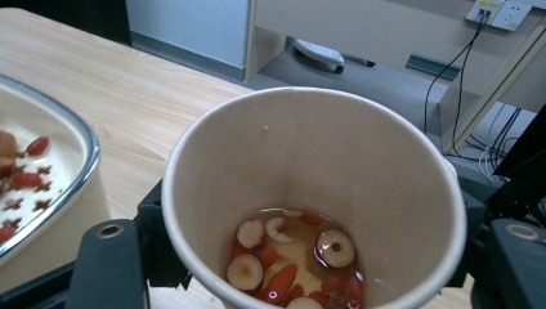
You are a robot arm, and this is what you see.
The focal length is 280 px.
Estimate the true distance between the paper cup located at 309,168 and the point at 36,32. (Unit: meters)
approx. 0.573 m

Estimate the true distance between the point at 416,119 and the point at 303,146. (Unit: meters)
approx. 1.753 m

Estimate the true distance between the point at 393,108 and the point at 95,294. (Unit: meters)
approx. 1.831 m

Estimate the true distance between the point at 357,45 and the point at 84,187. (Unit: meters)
approx. 1.398 m

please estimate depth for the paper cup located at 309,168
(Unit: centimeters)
approx. 12.2 cm

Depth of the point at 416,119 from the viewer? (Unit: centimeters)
approx. 164.2 cm

